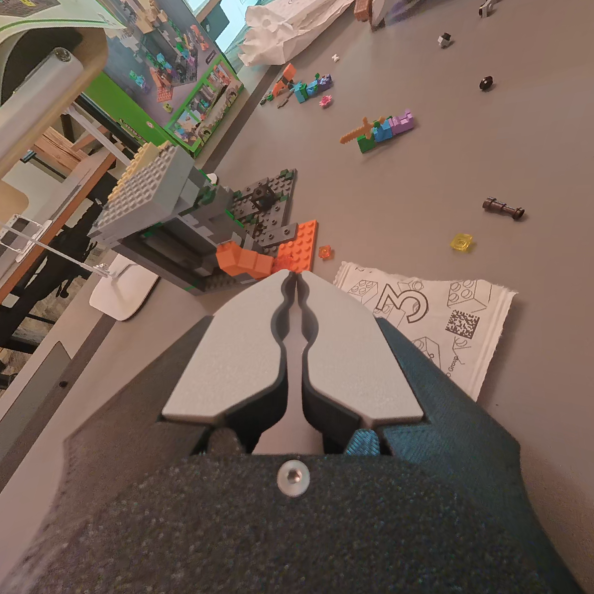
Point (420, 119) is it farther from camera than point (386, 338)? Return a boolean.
True
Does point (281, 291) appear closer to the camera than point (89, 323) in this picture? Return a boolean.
True
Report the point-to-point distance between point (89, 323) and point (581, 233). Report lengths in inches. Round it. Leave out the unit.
19
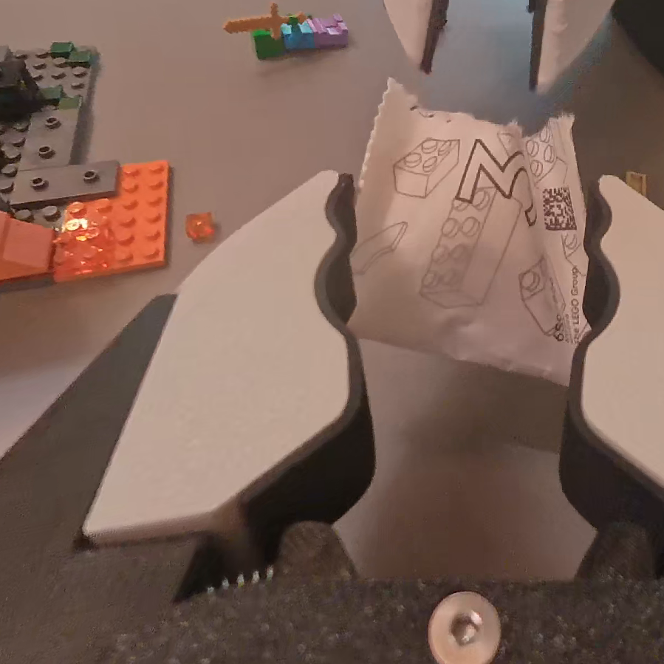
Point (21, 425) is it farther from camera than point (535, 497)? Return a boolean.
True
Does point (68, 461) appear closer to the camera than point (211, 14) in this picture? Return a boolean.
True
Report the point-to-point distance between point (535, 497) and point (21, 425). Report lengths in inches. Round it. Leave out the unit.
6
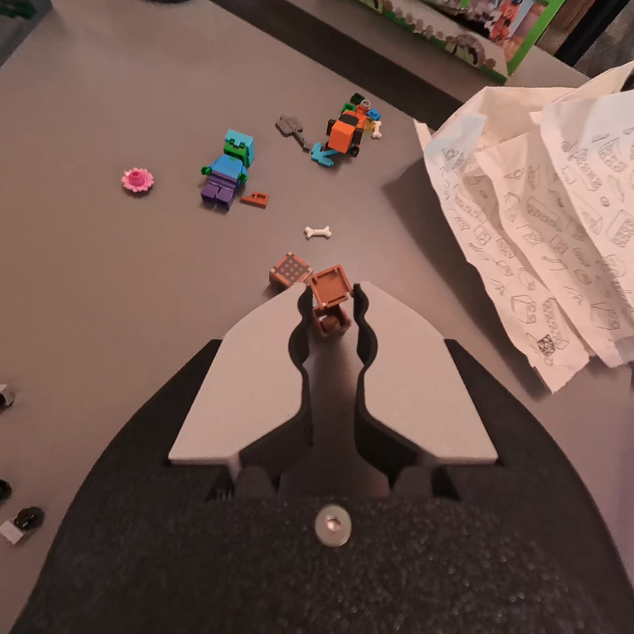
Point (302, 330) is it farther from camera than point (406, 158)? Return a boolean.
False
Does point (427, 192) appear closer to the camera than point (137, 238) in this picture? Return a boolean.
False
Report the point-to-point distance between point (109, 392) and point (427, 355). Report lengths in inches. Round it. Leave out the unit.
5
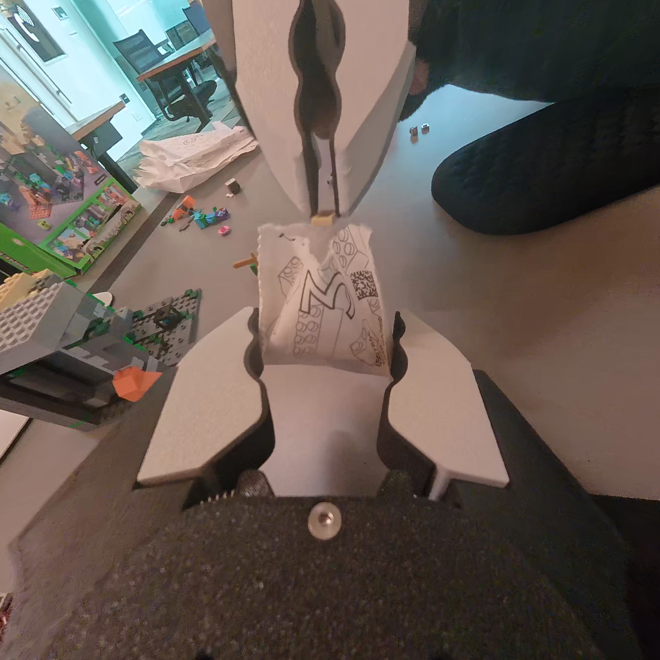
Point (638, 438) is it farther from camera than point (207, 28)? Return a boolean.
False
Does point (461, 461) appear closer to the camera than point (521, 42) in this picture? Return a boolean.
True
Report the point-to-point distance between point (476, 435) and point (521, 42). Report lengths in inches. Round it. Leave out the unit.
12
